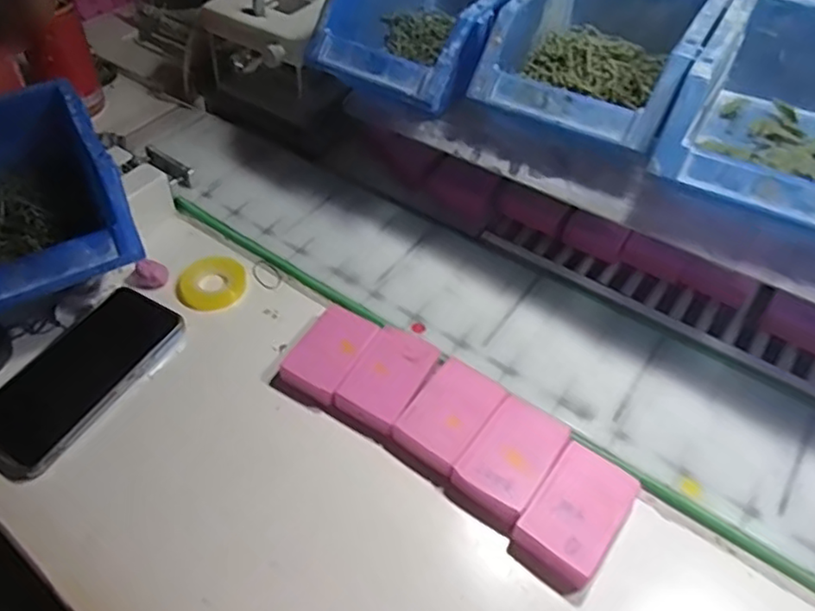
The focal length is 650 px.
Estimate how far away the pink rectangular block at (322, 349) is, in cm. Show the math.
Opposite edges: (351, 312), (299, 392)
Physical size ≈ 6.7 cm
Size in the image = sqrt((351 - 299)^2 + (392 - 312)^2) = 95 px
Depth = focal length * physical size / size in the image = 650 * 6.7 / 95 = 45.8 cm
